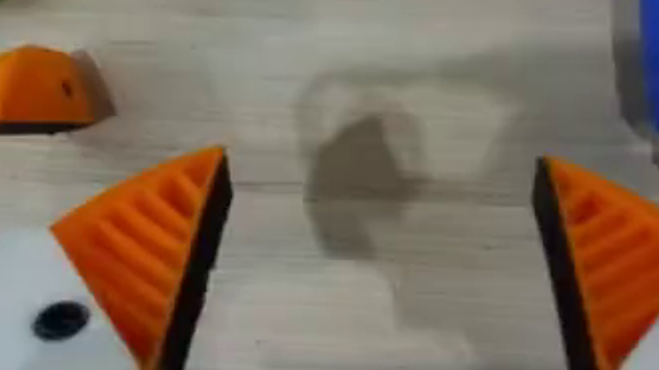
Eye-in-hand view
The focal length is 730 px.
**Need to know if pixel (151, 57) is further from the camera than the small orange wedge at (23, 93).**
Yes.

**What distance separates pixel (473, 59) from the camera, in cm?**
36.4 cm, roughly.

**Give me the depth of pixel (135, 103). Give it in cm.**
38.7 cm or so.

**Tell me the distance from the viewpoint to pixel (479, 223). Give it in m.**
0.371 m or so.

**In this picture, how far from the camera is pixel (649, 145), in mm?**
Maybe 358 mm.

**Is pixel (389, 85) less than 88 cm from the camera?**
Yes.

